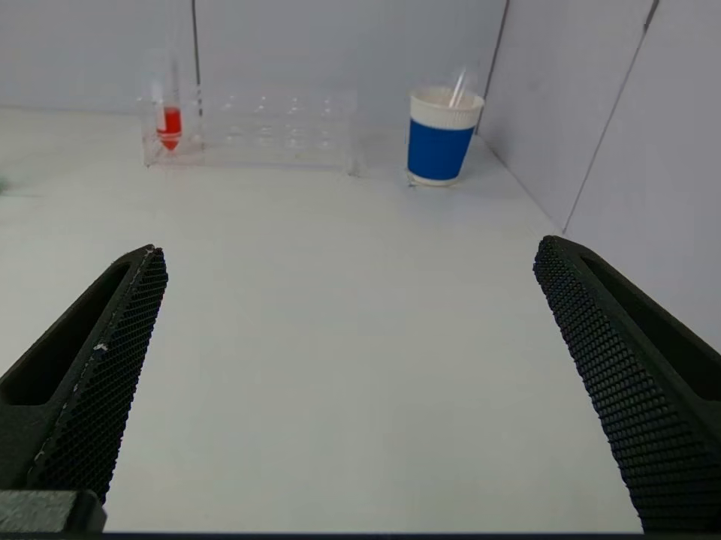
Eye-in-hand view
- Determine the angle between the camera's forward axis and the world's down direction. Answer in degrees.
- 56 deg
